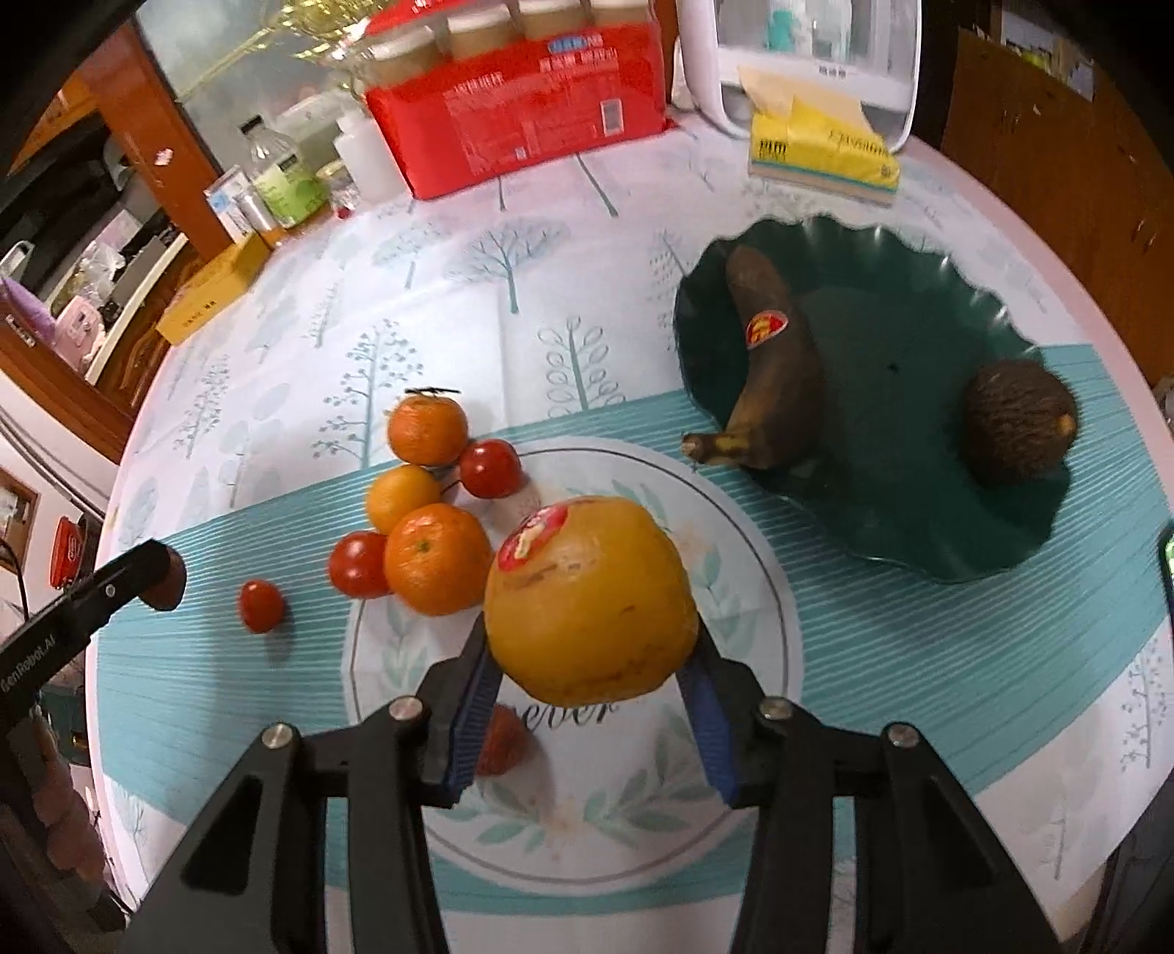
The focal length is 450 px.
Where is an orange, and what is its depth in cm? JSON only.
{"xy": [438, 555], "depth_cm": 16.0}
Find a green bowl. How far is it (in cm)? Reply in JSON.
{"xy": [902, 329], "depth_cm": 19.8}
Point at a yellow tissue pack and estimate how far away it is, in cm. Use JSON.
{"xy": [837, 160], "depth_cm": 24.4}
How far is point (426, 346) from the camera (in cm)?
25.8
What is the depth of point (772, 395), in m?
0.156
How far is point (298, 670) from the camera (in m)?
0.184
